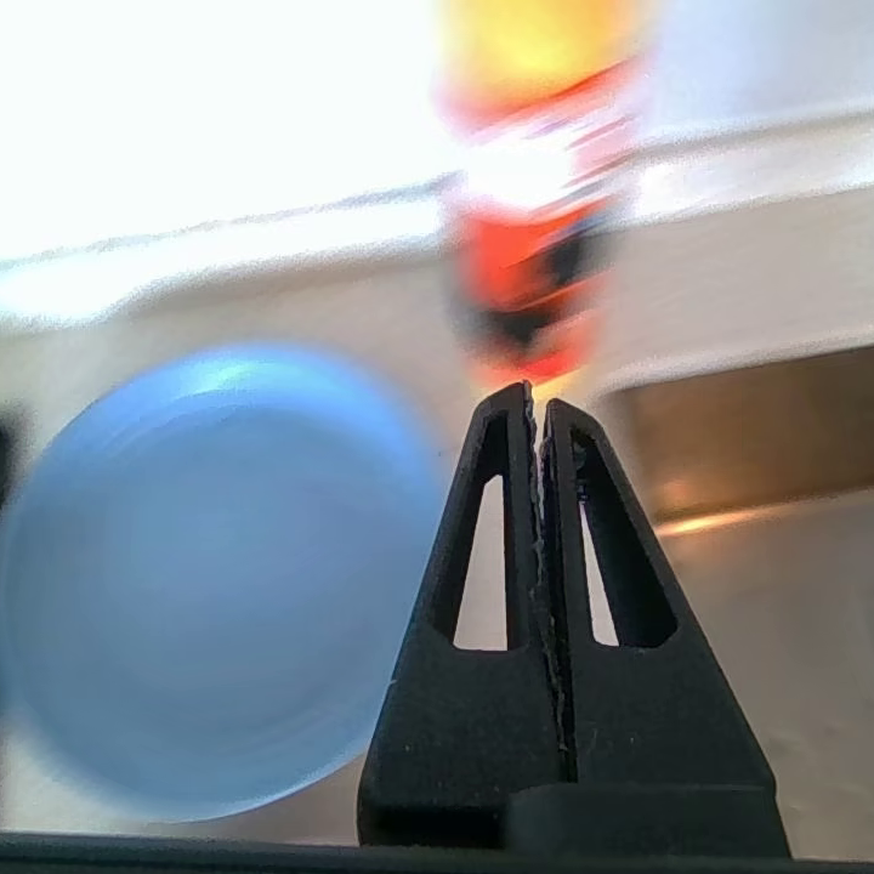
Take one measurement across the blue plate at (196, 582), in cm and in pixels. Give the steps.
Physical size ≈ 21.4 cm
Opposite edges: (129, 803), (269, 347)
Size in pixels = √((269 − 129)² + (803 − 347)²) = 477 px
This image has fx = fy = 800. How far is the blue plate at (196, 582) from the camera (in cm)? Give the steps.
Depth = focal length × physical size ÷ size in pixels = 800 × 21.4 ÷ 477 = 35.9 cm
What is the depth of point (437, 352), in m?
0.418
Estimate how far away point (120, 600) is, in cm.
35.1
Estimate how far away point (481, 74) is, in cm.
25.7
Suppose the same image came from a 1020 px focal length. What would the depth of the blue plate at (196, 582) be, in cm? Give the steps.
Depth = focal length × physical size ÷ size in pixels = 1020 × 21.4 ÷ 477 = 45.8 cm
